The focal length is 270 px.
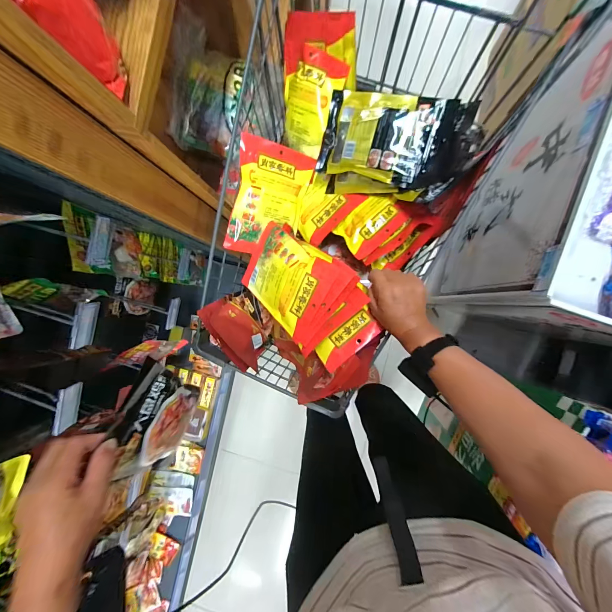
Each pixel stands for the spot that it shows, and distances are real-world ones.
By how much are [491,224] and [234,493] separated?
154.6 cm

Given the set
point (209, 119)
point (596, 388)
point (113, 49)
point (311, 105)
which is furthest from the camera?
point (596, 388)

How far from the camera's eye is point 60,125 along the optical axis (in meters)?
0.301

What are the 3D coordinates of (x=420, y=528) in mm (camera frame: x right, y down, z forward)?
(159, 309, 371)

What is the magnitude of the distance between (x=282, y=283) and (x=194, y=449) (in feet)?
3.124

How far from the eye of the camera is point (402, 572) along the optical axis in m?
0.294

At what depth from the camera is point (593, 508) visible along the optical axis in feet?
0.649

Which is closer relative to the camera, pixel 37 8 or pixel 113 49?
pixel 37 8

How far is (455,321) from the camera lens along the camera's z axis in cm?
112.7

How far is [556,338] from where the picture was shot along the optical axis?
987mm

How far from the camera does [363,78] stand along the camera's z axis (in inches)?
21.04

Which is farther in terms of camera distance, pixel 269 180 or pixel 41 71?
pixel 269 180

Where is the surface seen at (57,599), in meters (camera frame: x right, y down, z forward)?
(-0.230, 0.272, 0.247)

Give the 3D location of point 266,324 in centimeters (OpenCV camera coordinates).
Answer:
(-9.6, 4.5, 65.3)

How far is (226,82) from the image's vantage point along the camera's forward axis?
0.638 metres

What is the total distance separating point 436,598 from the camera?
7.91 inches

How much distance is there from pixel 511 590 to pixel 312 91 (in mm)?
719

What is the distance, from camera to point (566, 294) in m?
0.474

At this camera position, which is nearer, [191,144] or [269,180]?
[269,180]

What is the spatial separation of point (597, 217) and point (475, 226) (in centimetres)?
41.6

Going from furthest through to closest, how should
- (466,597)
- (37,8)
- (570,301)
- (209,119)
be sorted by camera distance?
(209,119) > (570,301) > (37,8) > (466,597)

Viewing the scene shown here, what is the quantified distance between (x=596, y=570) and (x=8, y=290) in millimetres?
901

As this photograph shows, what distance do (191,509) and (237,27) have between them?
5.256 feet
